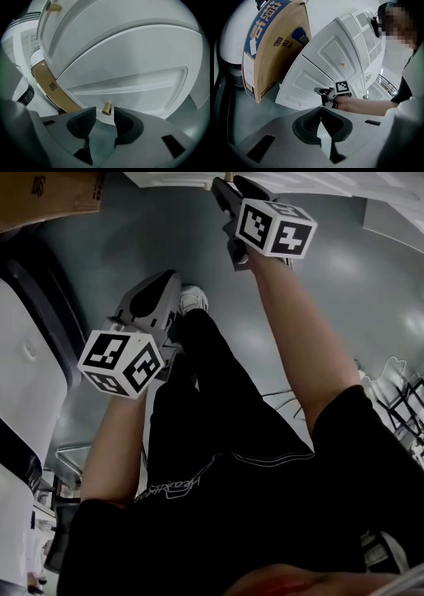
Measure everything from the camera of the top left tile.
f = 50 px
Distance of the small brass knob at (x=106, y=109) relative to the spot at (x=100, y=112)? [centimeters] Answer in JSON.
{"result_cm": 8.2}
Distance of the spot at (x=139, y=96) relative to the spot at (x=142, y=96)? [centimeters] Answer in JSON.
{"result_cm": 0.6}
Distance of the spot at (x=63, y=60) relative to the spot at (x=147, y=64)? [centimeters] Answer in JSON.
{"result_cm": 15.6}
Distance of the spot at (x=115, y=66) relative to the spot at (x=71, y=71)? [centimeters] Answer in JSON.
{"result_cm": 9.2}
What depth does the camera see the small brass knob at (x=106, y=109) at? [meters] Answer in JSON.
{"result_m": 0.106}
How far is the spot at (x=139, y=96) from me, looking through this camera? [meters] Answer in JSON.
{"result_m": 0.079}
